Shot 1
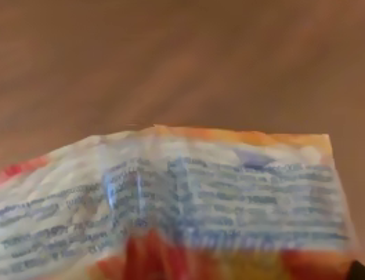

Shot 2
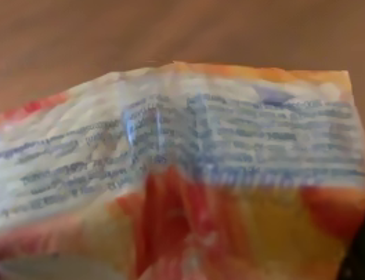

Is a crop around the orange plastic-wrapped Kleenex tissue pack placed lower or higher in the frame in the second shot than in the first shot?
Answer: higher
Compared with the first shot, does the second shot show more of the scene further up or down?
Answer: down
